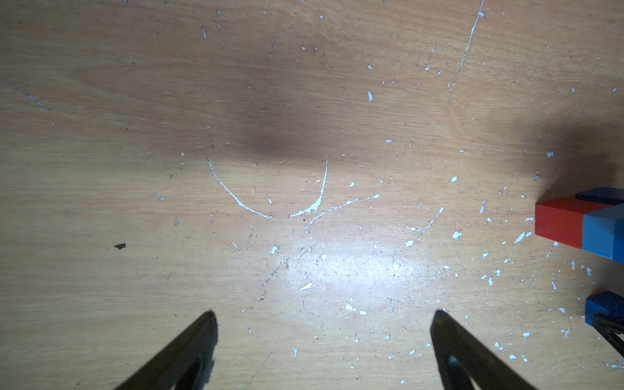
> How far are the gripper fingertips from the red block near (560, 214)? No need to be exact.
That's about 26 cm.
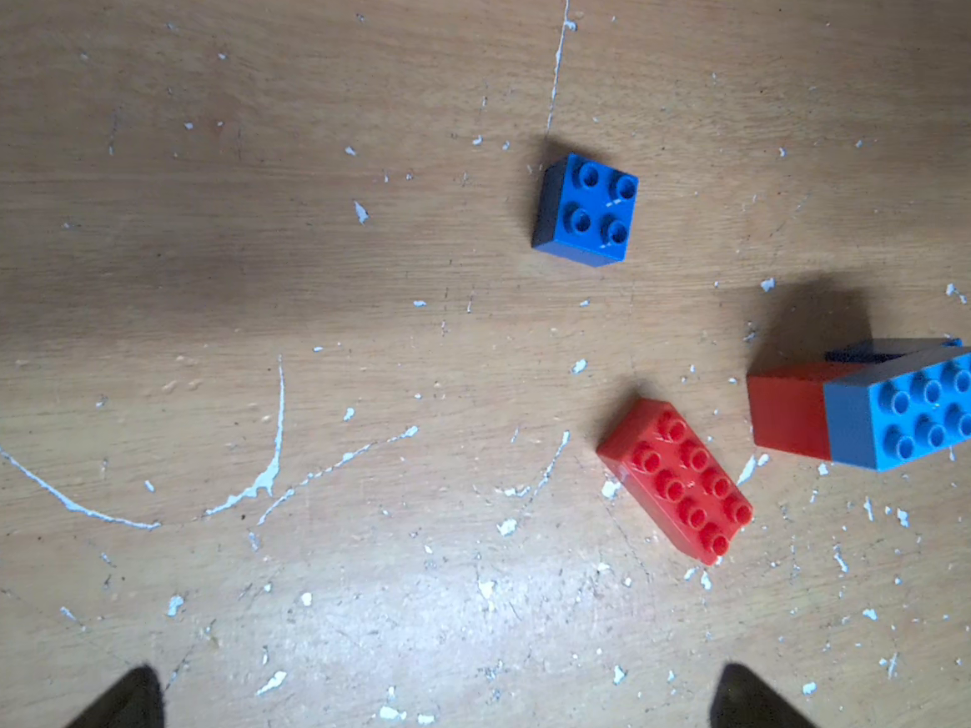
> How far are the gripper fingertips from the red block near (653, 454)? No need to be exact.
That's about 17 cm.
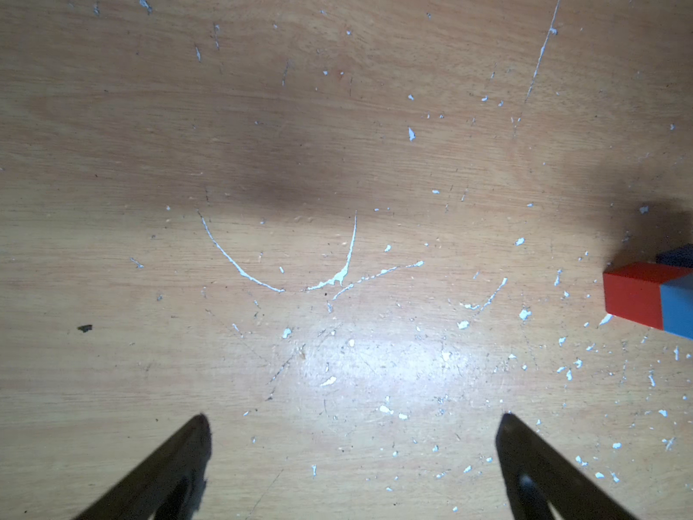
> How far are the gripper fingertips from the red block near (633, 282)? No need to be exact.
That's about 25 cm.
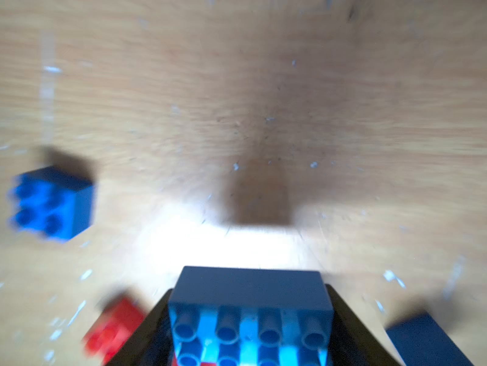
> How far are the gripper fingertips from the dark blue square brick near (53, 196)? No need to be exact.
That's about 12 cm.
